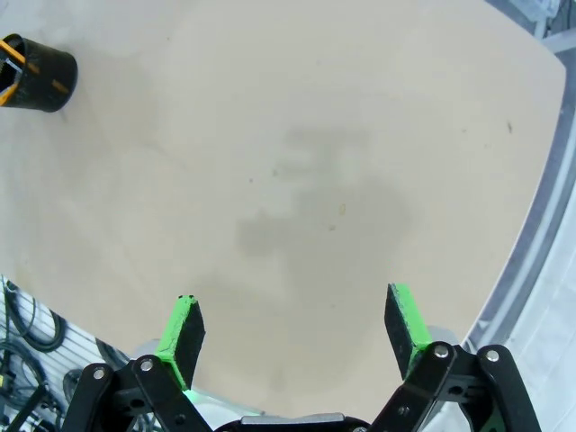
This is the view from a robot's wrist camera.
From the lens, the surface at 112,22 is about 29.4 centimeters away.
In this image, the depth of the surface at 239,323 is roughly 36.4 centimeters.
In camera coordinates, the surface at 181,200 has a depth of 33.6 centimeters.
